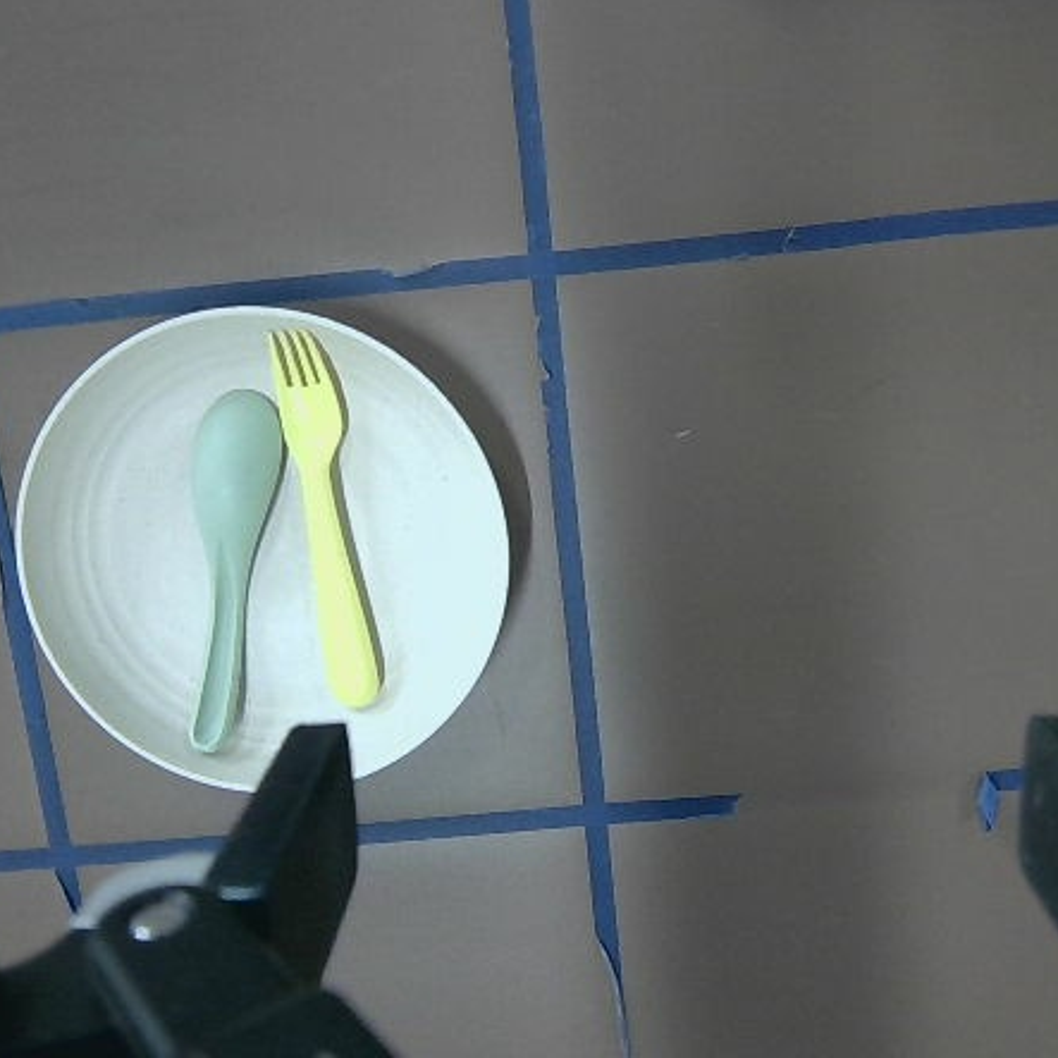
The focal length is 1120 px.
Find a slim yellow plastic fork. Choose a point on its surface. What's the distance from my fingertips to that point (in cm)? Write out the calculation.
Where the fingertips would meet: at (684, 752), depth ≈ 15.9 cm
Slim yellow plastic fork: at (311, 407), depth ≈ 44.8 cm
Ahead = object depth − fingertip depth = 44.8 − 15.9 = 28.9 cm
Right of the fingertips ≈ -12.9 cm
Down from the fingertips ≈ -6.8 cm
Distance = √(ahead² + right² + down²) = √(28.9² + (-12.9)² + (-6.8)²) = 32.4 cm
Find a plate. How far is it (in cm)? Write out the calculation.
Position in the image: (111, 550)
Edge pixels: (19, 576), (503, 515)
Apparent size = √((503 − 19)² + (576 − 515)²) = 488 px
Real size ≈ 19.6 cm
Depth = focal length × real size / apparent size = 1120 × 19.6 / 488 = 45.0 cm
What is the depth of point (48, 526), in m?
0.450
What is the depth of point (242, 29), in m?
0.432
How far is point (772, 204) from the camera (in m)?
0.439
